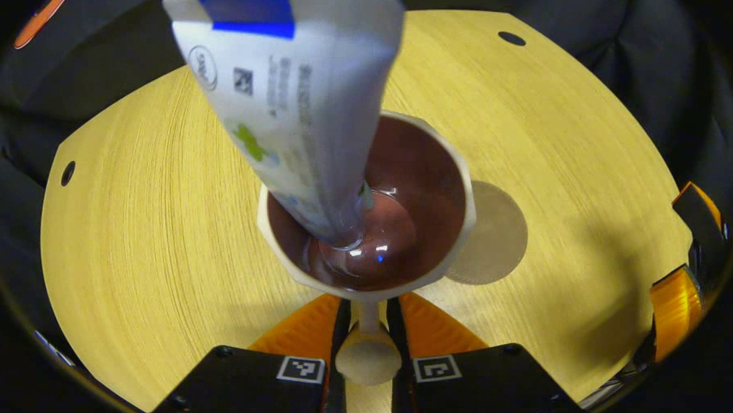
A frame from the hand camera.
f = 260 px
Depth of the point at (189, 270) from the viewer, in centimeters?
25.3
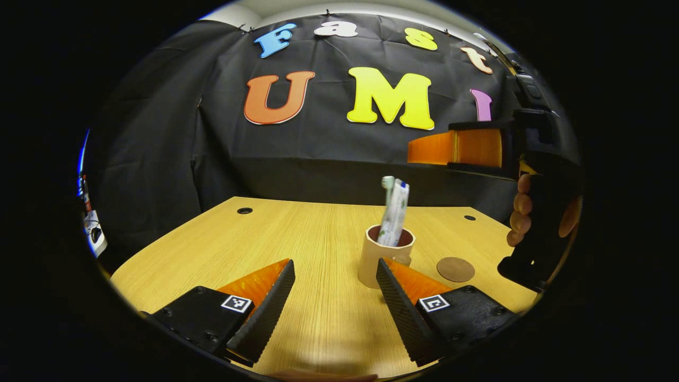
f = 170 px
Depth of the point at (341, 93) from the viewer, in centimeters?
53.8
